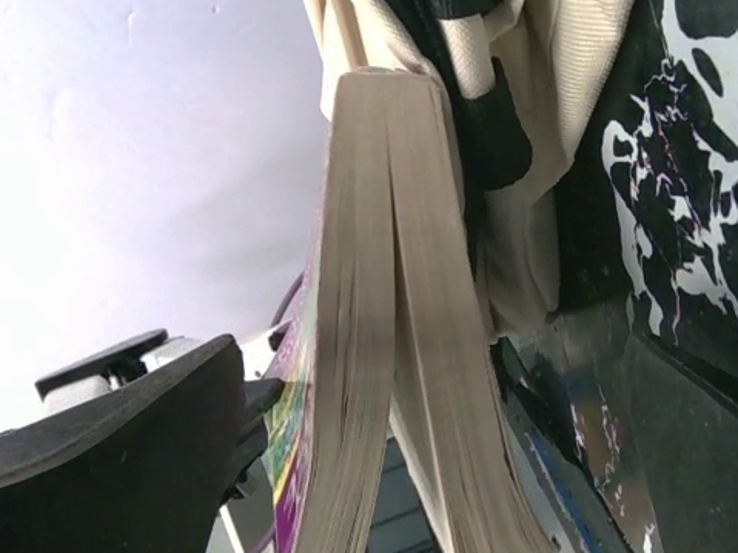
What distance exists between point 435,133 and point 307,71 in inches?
23.93

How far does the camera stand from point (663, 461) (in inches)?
4.75

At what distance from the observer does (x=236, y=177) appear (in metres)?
0.791

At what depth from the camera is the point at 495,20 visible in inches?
5.97

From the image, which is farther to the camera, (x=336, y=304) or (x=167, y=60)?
(x=167, y=60)

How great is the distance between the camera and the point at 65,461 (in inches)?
3.30

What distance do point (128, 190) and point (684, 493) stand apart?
2.482 ft

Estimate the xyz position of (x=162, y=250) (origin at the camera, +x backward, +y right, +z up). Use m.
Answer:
(-0.829, -0.244, 0.032)

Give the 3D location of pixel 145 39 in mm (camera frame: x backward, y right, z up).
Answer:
(-689, -222, 238)

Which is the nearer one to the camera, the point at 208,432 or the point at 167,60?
the point at 208,432

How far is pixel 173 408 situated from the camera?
113mm

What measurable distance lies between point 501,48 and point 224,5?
0.586m

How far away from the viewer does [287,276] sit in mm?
882

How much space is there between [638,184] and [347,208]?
7.0 centimetres

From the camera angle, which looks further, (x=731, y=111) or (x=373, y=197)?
(x=373, y=197)

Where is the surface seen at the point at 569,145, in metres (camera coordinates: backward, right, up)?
(-0.173, 0.054, 0.035)

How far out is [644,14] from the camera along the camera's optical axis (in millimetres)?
123

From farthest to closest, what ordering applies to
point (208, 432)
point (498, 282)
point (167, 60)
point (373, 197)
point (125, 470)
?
1. point (167, 60)
2. point (498, 282)
3. point (373, 197)
4. point (208, 432)
5. point (125, 470)

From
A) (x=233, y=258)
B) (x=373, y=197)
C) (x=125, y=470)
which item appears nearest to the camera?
(x=125, y=470)

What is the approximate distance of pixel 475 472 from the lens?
0.533 ft

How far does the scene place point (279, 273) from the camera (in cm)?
87.7

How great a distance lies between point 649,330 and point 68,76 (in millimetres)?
680

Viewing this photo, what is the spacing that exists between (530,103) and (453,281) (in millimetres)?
54
